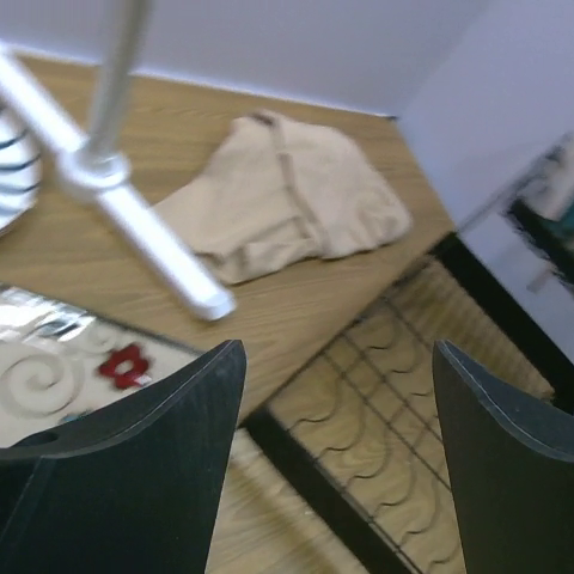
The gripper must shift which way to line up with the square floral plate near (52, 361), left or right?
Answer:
left
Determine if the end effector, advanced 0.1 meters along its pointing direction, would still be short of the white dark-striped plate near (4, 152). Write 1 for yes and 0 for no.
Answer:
1
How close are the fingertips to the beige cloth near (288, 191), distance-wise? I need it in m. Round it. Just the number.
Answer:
0.45
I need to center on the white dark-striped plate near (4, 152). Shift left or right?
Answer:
left
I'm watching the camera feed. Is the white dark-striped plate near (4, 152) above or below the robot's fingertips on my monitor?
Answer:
above
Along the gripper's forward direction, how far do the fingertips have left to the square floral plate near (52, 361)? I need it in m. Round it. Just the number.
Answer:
0.10
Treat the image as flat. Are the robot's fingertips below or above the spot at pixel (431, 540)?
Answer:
above
